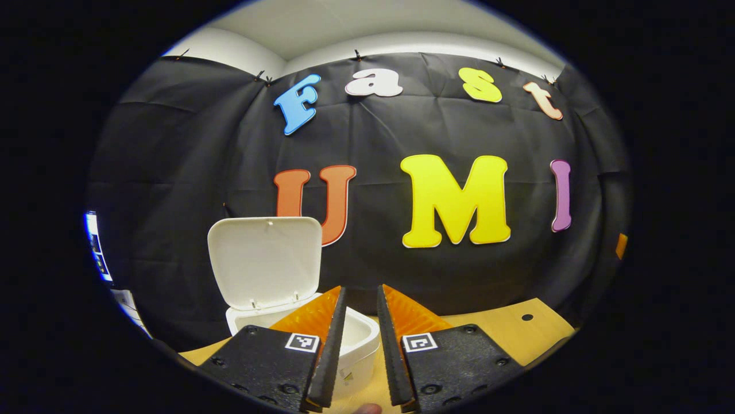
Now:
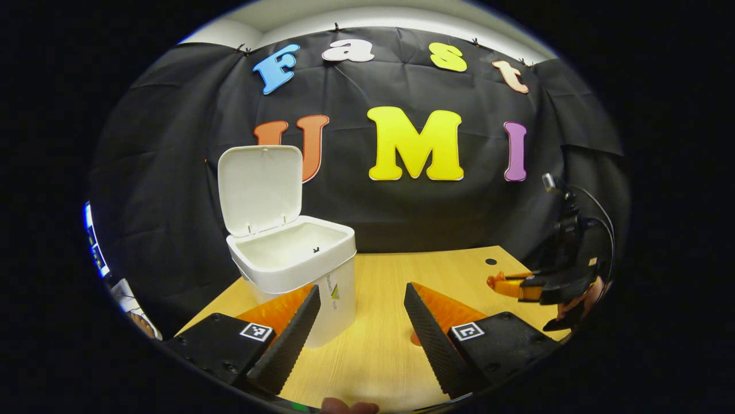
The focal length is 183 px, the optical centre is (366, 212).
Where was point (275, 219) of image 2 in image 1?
[286, 297]
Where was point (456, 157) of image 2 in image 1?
[503, 214]
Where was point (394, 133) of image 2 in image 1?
[432, 190]
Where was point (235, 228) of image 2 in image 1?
[236, 302]
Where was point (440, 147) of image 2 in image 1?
[485, 204]
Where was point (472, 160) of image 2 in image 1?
[519, 214]
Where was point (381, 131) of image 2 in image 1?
[417, 188]
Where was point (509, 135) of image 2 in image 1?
[556, 178]
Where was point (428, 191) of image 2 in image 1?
[469, 256]
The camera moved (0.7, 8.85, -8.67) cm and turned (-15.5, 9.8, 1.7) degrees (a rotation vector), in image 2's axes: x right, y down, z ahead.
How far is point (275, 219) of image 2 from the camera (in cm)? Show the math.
Same point in image 1: (286, 297)
Lens distortion: too large to triangulate
Estimated depth: about 37.8 cm
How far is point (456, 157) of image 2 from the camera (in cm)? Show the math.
Same point in image 1: (503, 214)
Lens distortion: too large to triangulate
Estimated depth: about 59.0 cm
